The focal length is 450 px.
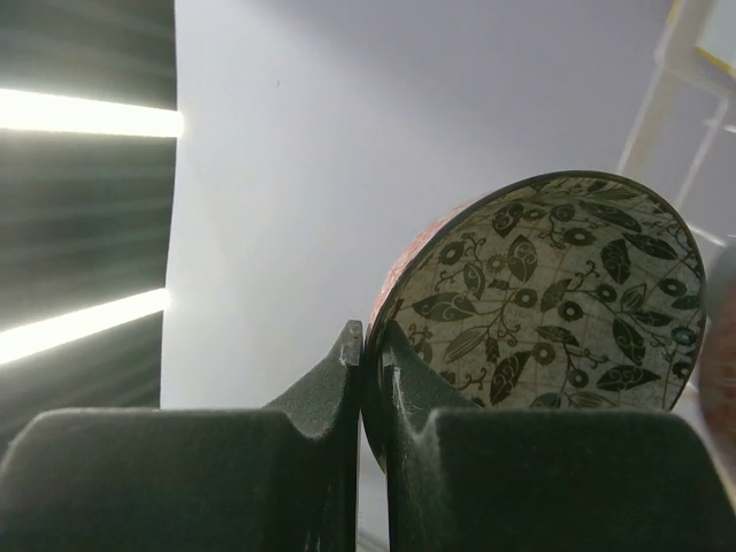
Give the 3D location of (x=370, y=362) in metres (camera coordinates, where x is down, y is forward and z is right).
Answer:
(0.023, 0.128, -0.001)

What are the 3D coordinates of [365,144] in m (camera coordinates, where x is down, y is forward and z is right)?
(-0.200, 0.657, -0.015)

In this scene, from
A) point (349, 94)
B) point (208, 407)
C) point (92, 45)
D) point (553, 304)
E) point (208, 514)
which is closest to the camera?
point (208, 514)

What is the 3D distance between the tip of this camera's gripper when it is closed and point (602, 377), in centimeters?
9.0

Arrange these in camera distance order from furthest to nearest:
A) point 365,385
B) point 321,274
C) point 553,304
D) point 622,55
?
point 321,274 > point 622,55 > point 553,304 > point 365,385

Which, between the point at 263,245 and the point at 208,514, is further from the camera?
the point at 263,245

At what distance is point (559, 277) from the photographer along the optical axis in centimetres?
16.8

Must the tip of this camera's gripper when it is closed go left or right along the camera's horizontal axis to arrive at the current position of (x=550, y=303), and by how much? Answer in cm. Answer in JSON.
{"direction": "right", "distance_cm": 6.7}

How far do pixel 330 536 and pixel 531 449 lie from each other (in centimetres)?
5.1

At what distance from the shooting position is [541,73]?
1.733ft

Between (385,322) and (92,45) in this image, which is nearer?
(385,322)

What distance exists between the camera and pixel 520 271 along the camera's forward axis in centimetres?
16.7

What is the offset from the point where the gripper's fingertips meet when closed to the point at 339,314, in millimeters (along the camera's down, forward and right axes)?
(38, 608, -59)

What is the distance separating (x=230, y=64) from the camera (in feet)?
2.406

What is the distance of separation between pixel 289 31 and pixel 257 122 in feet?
0.484

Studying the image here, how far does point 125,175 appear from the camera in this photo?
177.8cm

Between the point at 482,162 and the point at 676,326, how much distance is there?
18.14 inches

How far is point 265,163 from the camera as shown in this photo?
0.752 m

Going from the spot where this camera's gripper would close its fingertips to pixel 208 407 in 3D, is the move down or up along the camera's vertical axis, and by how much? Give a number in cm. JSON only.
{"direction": "down", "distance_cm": 26.2}

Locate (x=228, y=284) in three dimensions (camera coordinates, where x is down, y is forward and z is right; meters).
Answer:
(0.005, 0.866, -0.283)

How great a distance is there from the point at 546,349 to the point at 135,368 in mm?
2423

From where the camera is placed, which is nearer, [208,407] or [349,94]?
[349,94]

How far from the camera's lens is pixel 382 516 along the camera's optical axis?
80.5cm

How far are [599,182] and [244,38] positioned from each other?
72.3 cm

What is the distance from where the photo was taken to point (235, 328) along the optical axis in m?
0.889

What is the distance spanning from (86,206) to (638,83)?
71.51 inches

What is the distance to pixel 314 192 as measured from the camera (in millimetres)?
719
